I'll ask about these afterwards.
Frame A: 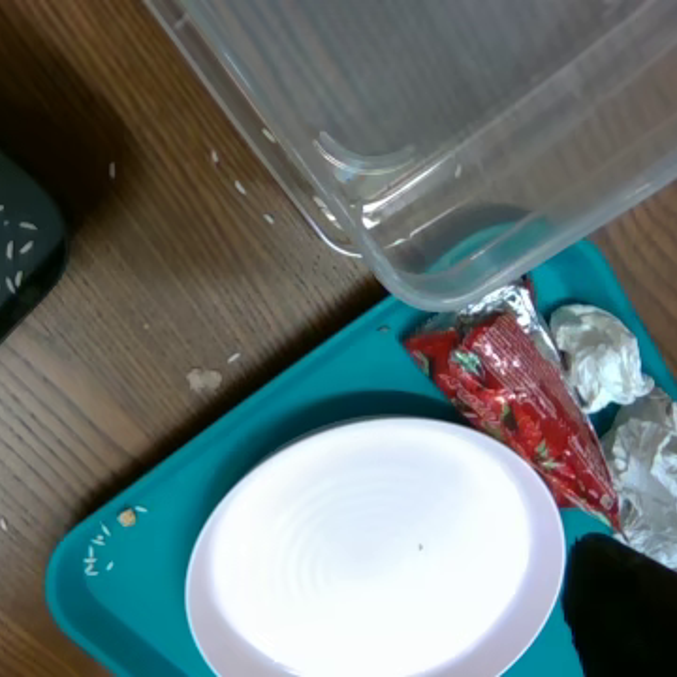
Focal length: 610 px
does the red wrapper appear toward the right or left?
right
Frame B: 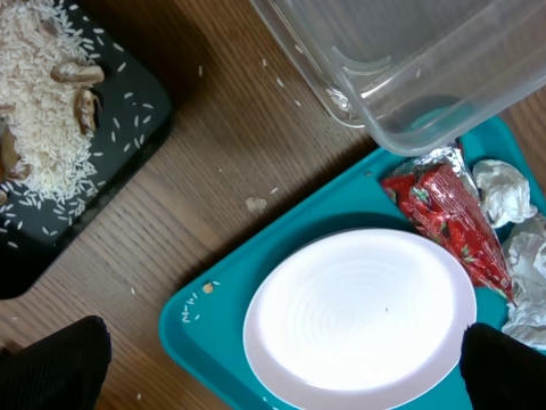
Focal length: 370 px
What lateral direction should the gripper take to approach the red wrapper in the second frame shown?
right
